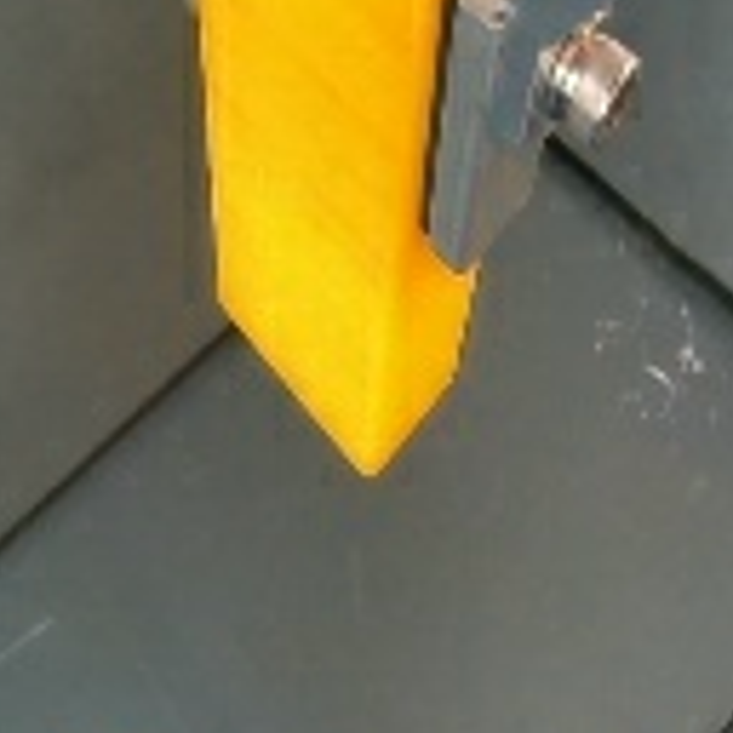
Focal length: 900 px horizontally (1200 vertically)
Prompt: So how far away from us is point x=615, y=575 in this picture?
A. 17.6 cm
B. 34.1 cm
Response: B

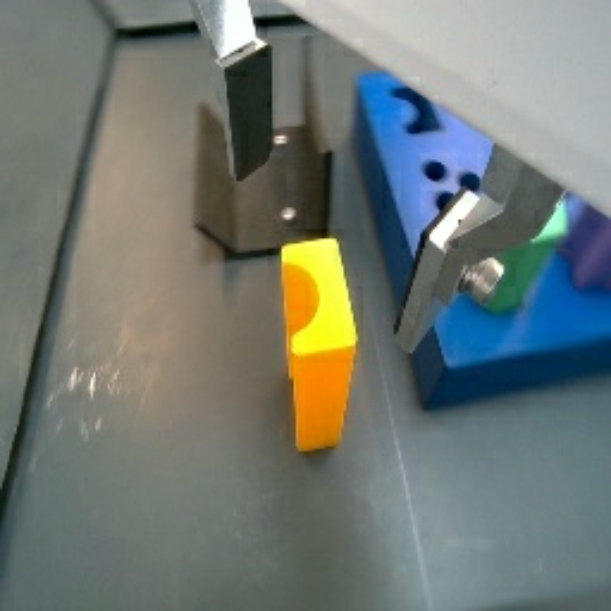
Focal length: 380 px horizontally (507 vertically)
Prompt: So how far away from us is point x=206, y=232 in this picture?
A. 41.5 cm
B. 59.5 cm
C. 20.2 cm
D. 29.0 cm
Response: D

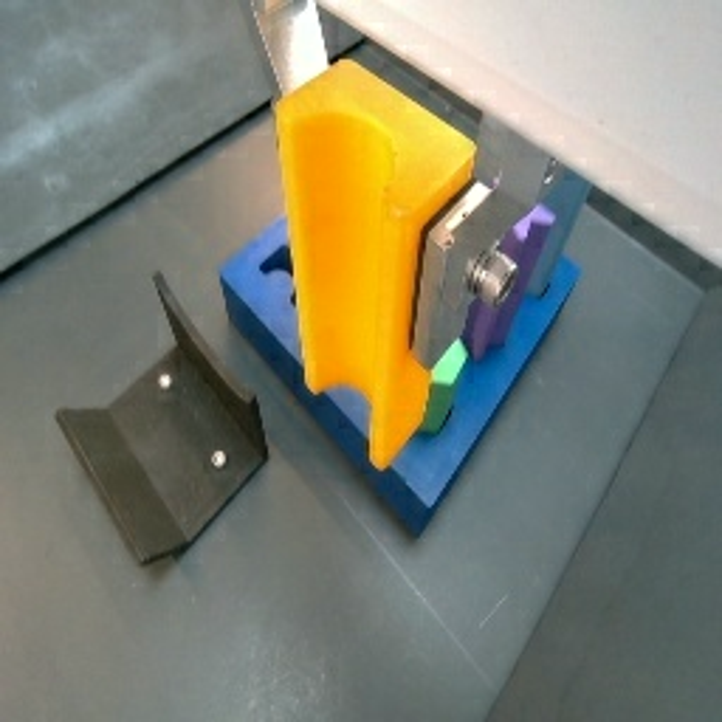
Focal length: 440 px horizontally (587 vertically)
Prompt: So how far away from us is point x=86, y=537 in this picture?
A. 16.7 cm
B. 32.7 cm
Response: B

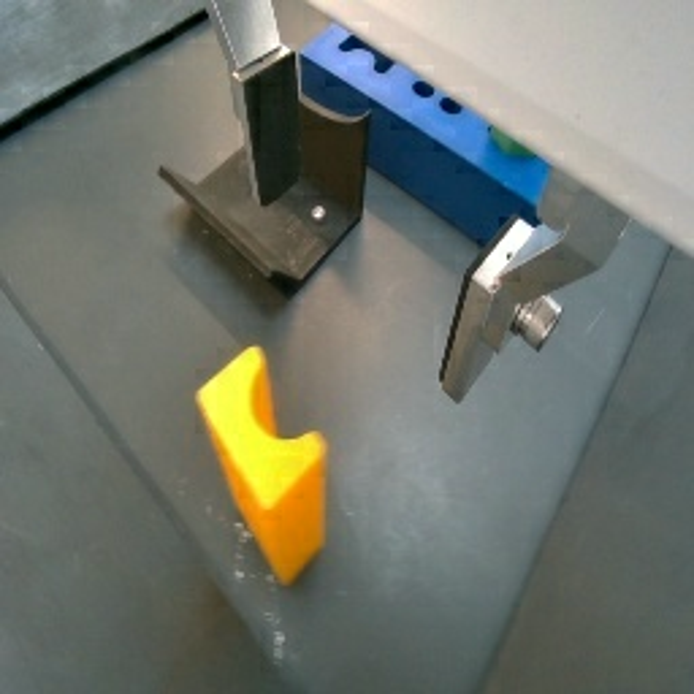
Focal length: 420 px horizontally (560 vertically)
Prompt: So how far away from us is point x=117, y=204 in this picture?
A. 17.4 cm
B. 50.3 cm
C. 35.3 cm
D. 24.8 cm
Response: C

